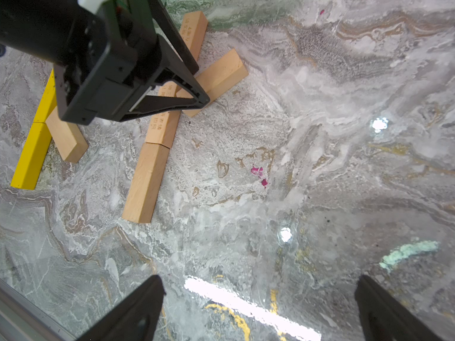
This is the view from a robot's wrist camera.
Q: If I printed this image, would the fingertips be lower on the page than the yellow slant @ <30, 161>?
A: yes
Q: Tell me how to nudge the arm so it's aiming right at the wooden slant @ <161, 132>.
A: left 4.0 inches, up 1.3 inches
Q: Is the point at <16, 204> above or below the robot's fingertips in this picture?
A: above
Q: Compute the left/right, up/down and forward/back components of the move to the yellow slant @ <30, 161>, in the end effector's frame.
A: left 12.7 inches, down 0.9 inches, forward 7.6 inches
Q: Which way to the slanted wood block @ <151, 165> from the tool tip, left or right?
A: left
